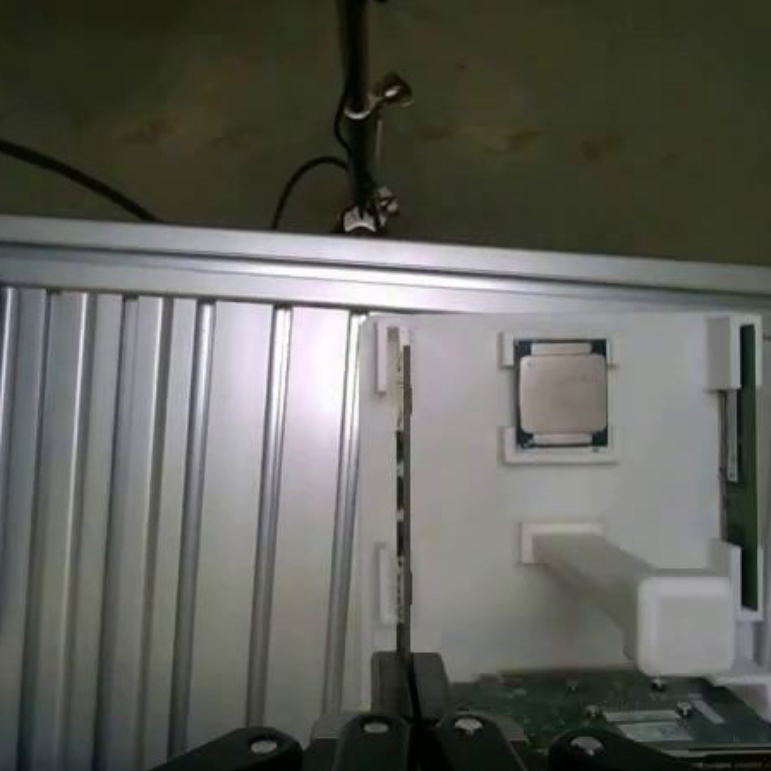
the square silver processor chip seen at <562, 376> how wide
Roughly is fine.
4 centimeters
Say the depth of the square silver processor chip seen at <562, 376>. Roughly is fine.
32 centimeters
